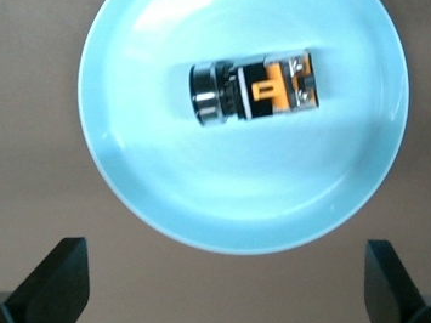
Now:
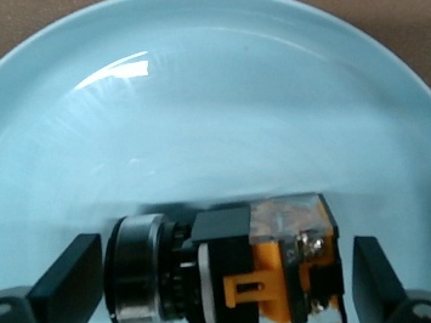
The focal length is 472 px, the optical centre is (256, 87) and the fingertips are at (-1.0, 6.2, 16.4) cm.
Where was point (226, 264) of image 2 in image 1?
[252, 77]
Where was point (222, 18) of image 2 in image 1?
out of view
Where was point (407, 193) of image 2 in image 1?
[358, 48]
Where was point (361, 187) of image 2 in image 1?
[330, 43]
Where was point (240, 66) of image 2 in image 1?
out of view
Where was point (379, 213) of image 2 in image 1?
[341, 58]
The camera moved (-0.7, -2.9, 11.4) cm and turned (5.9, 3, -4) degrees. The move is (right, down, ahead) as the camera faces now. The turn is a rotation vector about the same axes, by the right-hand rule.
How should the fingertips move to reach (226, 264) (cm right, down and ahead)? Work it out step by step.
In image 1: (252, 77)
Lens distortion: small
Without the rotation = (252, 77) rotated by (-5.9, -3, 4) degrees = (226, 125)
Shift in y = 125 - 264 = -139 px
Pixels from centre = 125 - 87 = 38 px
Depth = (focal length * move down - pixels from centre * move ahead) / shift = (472 * (-2.9) - 38 * 11.4) / (-139) = (-1368.8 - 433.2) / (-139) = -1802 / (-139) = 13.0 cm
Right of the camera = (x - centre x) * depth / focal length = (226 - 256) * 13.0 / 472 = -0.8 cm
Down from the camera = (y - centre y) * depth / focal length = (264 - 87) * 13.0 / 472 = 4.9 cm
Offset = (right, down, depth) - fingertips = (-0.8, 4.9, 13.0) - (-1.0, 6.2, 16.4) = (0.2, -1.3, -3.4) cm
Between the fingers? maybe
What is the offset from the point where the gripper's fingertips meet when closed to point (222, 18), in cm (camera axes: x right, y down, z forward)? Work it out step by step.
In image 1: out of view, so can't triangulate
Estimated depth ≈ 14.6 cm
Right of the camera = (x - centre x) * depth / focal length = (222 - 256) * 14.6 / 472 = -1.1 cm
Down from the camera = (y - centre y) * depth / focal length = (18 - 87) * 14.6 / 472 = -2.1 cm
Offset = (right, down, depth) - fingertips = (-1.1, -2.1, 14.6) - (-1.0, 6.2, 16.4) = (-0.1, -8.3, -1.8) cm
Between the fingers? no
